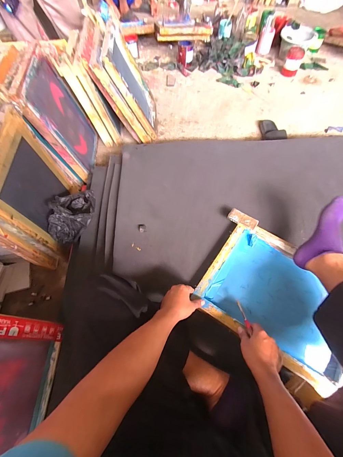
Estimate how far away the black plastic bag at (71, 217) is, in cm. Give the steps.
Opposite edges: (71, 194), (71, 244)
True span ≈ 18.6 cm
Span in pixels = 244 − 194 = 50 px
Focal length ≈ 220 px
Distance from the camera = focal length × true span ÷ span in pixels = 220 × 18.6 ÷ 50 = 81.8 cm
